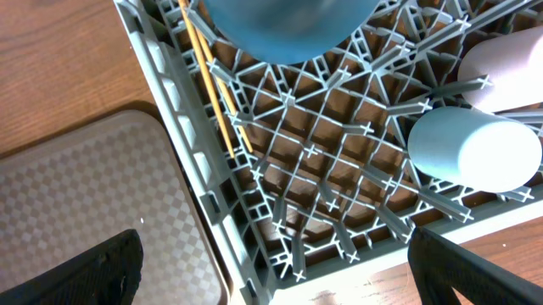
### Teleop check: in the wrist view, should I jog up or down to line up with the grey rack @ (x=427, y=34), and how far (cm)? Roughly is fine. Don't use digits.
Six centimetres up.

### The grey rack @ (x=427, y=34) sideways from the fingers: how far (cm)? Roughly is fine. Don't use digits.
Seventeen centimetres to the right.

### After a 20 centimetres push forward along its pointing axis, is the end effector still shy of the grey rack @ (x=427, y=34)? Answer yes or no.
Yes.

